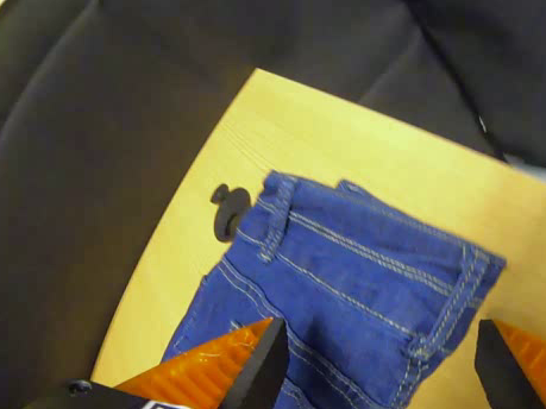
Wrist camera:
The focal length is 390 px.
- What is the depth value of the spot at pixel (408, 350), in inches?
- Somewhere near 6 inches.
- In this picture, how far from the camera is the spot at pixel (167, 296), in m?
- Around 0.41 meters.
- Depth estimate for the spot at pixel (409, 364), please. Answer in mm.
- It's 146 millimeters away.
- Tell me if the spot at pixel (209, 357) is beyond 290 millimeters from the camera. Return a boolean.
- False
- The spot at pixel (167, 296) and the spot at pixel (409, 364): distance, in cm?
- Close to 32 centimeters.
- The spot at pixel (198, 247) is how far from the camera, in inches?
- Roughly 15 inches.
